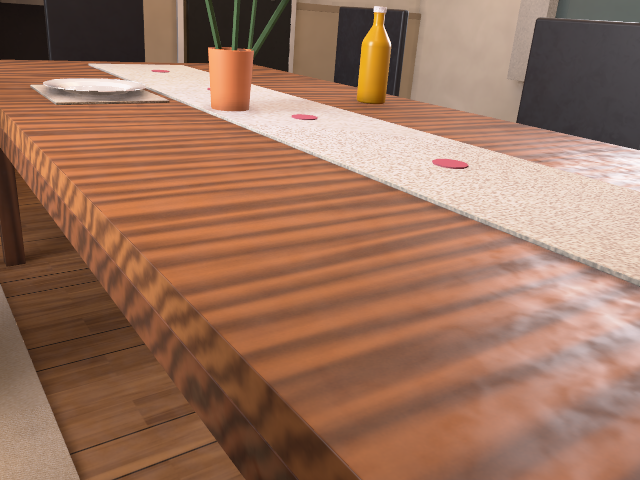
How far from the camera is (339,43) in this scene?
274.7 centimetres

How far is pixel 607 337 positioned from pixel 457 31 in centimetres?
466.4

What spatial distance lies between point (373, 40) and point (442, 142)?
2.030 ft

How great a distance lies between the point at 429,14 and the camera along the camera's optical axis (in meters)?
4.94

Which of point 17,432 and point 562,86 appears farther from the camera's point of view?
point 562,86

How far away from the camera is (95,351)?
1788 millimetres

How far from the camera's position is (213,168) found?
0.94m

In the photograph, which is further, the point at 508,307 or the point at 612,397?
the point at 508,307

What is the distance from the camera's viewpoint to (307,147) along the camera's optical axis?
43.43 inches

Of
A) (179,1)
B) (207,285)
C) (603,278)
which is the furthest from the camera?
(179,1)

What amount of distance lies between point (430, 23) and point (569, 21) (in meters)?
3.35

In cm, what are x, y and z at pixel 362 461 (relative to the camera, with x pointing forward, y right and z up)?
(34.3, 2.5, -13.1)

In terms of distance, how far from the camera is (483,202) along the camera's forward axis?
84.2cm

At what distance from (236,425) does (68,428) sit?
119.1 cm

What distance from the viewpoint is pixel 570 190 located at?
94.4 cm

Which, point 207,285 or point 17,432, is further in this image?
point 17,432

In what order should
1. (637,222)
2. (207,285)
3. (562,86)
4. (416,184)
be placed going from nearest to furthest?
1. (207,285)
2. (637,222)
3. (416,184)
4. (562,86)

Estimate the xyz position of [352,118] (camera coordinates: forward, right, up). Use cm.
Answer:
(145.9, 8.2, 30.5)

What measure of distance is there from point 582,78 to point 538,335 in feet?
5.11

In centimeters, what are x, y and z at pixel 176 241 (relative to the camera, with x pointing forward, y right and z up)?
(64.0, -15.8, -0.2)

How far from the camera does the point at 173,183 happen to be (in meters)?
0.85

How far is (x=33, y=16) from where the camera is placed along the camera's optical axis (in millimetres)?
3351

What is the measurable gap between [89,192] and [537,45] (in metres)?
1.63
